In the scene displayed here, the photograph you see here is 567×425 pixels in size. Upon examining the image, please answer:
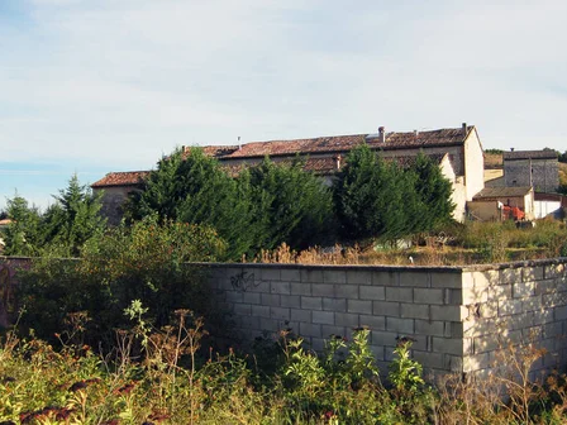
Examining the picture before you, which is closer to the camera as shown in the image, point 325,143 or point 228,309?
point 228,309

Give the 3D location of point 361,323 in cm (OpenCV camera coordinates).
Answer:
(96, 137, 820)

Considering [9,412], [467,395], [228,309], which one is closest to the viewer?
[9,412]

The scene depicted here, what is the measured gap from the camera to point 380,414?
6371 millimetres

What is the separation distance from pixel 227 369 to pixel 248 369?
1.91 feet

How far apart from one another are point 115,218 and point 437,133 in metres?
24.1

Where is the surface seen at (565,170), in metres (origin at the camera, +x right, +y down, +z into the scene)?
(33.33, -5.02, 77.33)

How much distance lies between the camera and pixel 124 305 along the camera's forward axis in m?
10.3

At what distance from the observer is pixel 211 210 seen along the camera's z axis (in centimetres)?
2305

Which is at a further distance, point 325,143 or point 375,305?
point 325,143

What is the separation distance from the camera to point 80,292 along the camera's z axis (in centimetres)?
1074

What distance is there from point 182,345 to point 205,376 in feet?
3.15

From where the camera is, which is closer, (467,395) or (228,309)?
(467,395)

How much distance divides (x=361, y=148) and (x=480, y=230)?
654cm

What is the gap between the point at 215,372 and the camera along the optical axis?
8304 millimetres

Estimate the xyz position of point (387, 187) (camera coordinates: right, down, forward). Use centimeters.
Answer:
(468, -111, 2970)

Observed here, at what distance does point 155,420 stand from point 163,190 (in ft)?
63.0

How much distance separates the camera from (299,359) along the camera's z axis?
7575 millimetres

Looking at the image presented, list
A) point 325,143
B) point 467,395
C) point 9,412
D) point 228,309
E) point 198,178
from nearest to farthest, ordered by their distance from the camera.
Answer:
point 9,412 → point 467,395 → point 228,309 → point 198,178 → point 325,143

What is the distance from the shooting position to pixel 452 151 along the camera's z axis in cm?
4552

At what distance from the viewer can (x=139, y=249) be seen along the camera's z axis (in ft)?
34.8

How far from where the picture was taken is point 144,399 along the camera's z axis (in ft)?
21.8

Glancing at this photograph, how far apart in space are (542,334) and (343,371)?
250 centimetres
